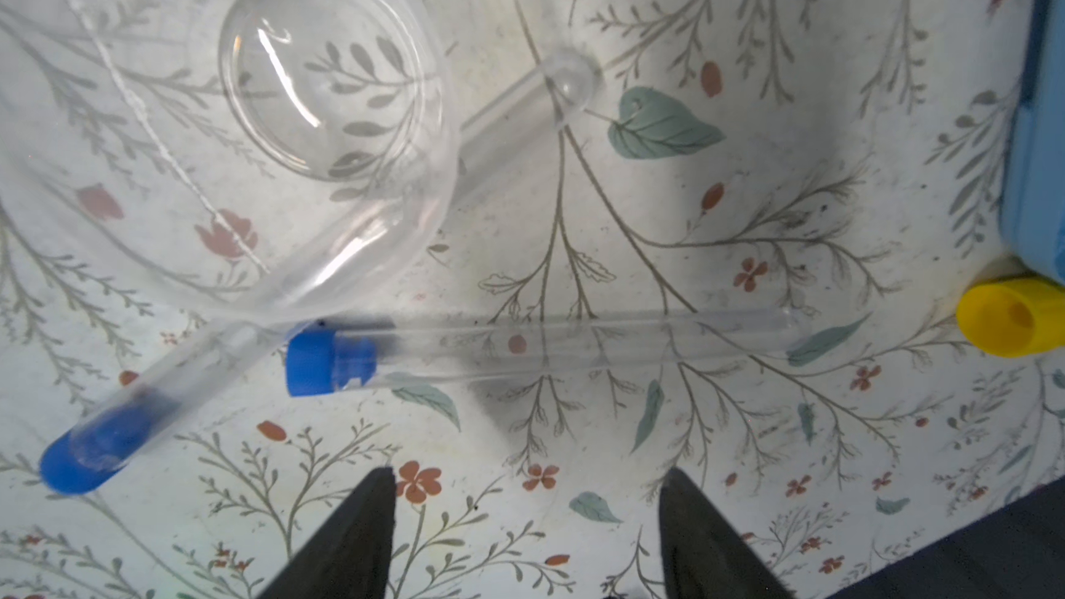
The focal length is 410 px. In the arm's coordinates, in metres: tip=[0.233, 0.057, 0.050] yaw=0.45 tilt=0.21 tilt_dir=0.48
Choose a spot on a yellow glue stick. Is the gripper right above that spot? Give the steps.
Yellow glue stick: pixel (1019, 316)
Where the gripper would land: (495, 363)
Gap right in the picture ≈ 0.185 m
Gap up in the picture ≈ 0.004 m
Picture right, in the arm's axes = (cos(yaw), sin(yaw)) = (cos(0.45), sin(0.45)) = (0.900, 0.435)
Picture up, in the arm's axes = (-sin(yaw), cos(yaw)) = (-0.435, 0.900)
Move = gap right × picture right + gap up × picture up = 0.185 × (0.900, 0.435) + 0.004 × (-0.435, 0.900) = (0.165, 0.084) m
New position = tip + move = (0.233, 0.057) + (0.165, 0.084) = (0.398, 0.141) m
Length of the move = √(0.165² + 0.084²) = 0.185 m
Lined up (within 0.02 m)? 0.185 ≥ 0.02, so no
